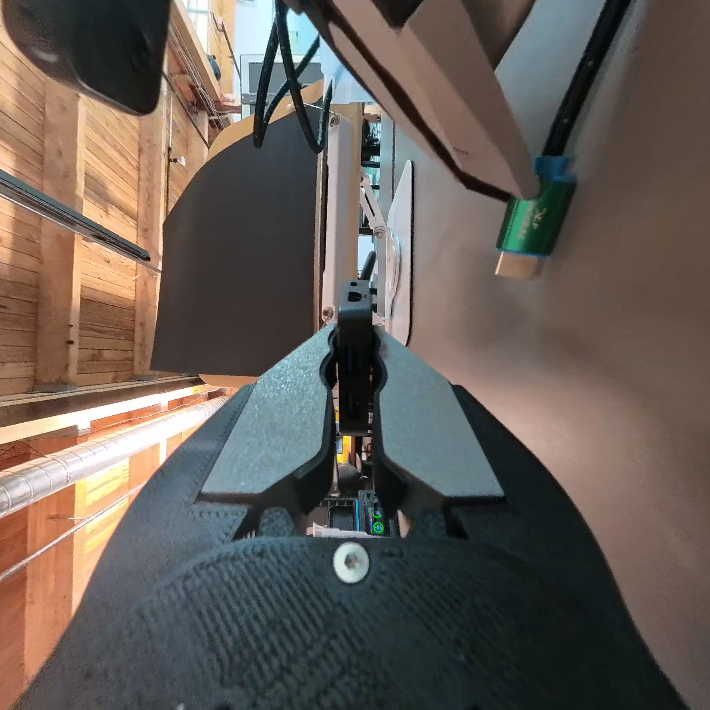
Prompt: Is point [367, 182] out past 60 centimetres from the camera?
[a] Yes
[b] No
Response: [b]

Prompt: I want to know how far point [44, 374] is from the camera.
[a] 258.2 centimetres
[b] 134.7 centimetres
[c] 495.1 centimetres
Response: [a]

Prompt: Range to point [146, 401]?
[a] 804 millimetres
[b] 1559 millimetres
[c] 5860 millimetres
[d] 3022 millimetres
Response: [d]

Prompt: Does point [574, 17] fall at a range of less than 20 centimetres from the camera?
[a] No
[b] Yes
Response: [b]

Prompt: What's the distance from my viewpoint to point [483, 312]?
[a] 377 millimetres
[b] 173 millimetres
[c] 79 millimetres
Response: [b]

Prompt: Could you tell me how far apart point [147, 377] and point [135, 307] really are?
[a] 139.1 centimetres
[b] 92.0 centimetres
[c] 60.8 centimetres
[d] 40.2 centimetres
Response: [b]

